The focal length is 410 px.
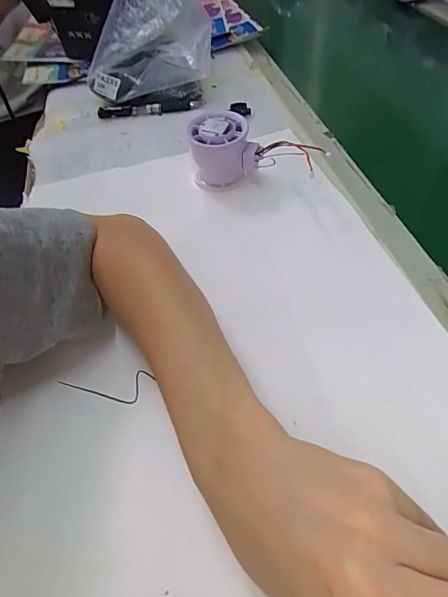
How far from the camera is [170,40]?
51.9 cm

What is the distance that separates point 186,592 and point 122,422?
98 mm

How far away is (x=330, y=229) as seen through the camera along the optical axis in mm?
349

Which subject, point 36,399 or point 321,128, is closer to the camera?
point 36,399

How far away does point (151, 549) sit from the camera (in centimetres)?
21.9

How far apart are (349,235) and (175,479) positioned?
23.0 cm

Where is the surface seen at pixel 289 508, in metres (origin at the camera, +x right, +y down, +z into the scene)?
(0.024, 0.077, 0.152)

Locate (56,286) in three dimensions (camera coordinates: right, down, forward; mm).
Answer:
(-105, -8, 258)

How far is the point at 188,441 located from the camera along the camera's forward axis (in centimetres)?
19.0

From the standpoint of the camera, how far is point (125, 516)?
0.229 meters

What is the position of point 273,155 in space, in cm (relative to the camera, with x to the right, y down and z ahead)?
(5.2, -15.1, 42.4)

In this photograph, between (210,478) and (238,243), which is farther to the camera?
(238,243)

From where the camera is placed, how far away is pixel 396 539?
13.6 cm

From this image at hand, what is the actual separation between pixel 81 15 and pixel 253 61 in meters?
0.278

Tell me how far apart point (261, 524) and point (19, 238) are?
0.202 meters

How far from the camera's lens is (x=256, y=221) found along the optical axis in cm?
36.3

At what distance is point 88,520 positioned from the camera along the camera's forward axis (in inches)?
9.03

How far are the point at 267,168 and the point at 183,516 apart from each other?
1.061 ft

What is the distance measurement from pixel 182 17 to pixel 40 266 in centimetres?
42.2

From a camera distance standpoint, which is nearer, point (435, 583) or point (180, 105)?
point (435, 583)

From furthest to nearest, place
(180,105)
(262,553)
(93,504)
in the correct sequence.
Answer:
(180,105) > (93,504) > (262,553)

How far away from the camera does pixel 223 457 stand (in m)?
0.178

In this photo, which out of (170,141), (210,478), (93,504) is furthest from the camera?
(170,141)
